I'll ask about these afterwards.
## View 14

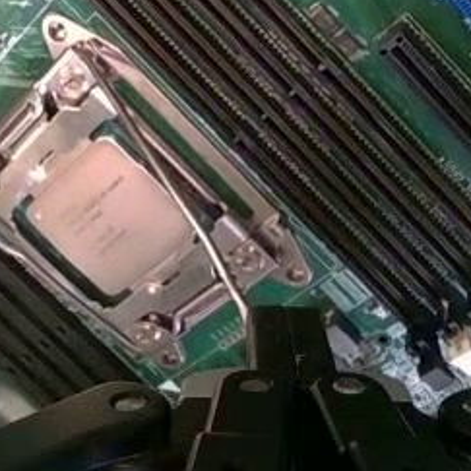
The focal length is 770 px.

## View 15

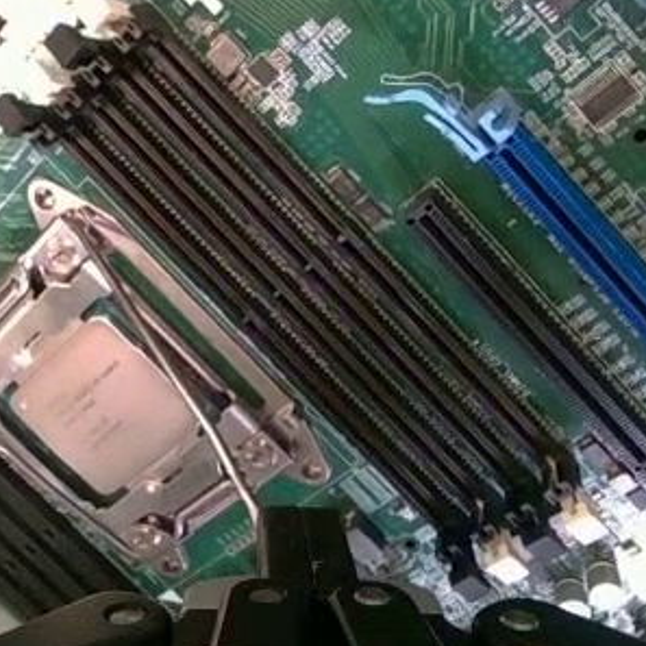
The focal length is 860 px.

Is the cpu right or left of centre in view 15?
left
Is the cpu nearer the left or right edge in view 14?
left
